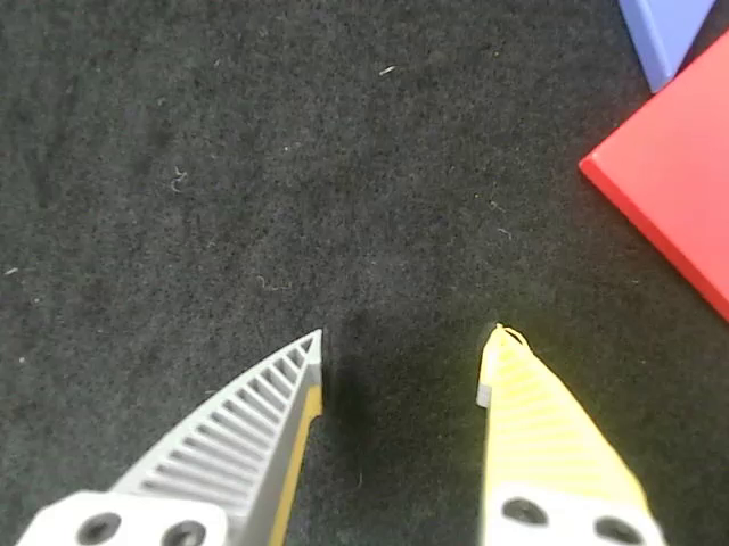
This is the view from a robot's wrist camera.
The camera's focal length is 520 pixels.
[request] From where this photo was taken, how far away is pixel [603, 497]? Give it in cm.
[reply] approx. 8.3 cm
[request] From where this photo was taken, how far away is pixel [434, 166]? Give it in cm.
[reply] approx. 13.7 cm
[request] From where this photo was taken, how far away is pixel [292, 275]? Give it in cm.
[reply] approx. 13.6 cm
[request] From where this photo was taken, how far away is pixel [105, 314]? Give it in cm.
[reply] approx. 13.8 cm
